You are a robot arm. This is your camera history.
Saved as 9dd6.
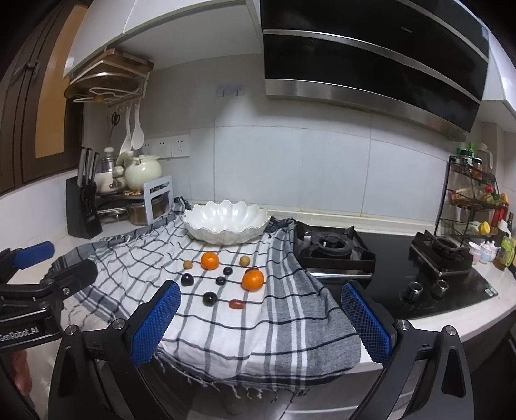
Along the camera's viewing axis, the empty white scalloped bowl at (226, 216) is 732mm out.
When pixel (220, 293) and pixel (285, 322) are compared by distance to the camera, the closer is pixel (285, 322).
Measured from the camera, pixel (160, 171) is 693mm away.
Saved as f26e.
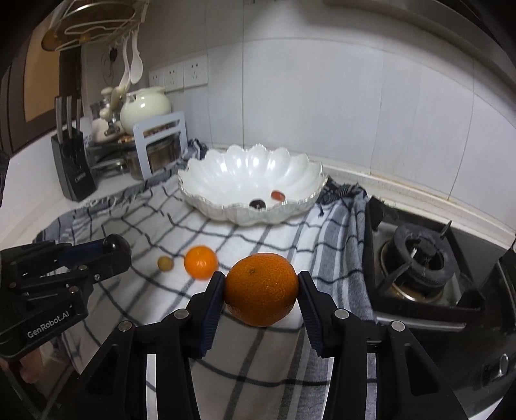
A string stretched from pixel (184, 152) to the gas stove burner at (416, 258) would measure 595mm.
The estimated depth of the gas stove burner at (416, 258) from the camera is 214mm.
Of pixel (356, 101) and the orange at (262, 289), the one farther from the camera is pixel (356, 101).
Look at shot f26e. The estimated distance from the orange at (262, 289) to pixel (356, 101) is 442mm.
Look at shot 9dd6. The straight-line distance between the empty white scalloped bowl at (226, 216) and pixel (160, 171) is 325mm.
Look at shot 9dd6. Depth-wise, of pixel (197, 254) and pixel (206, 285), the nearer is pixel (206, 285).
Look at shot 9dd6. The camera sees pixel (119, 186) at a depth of 659mm.
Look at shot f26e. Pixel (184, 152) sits 523mm from the camera.
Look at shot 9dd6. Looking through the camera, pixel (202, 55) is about 546mm away.
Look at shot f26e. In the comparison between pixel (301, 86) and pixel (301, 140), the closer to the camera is pixel (301, 86).
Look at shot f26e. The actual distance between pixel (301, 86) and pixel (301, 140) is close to 136mm.
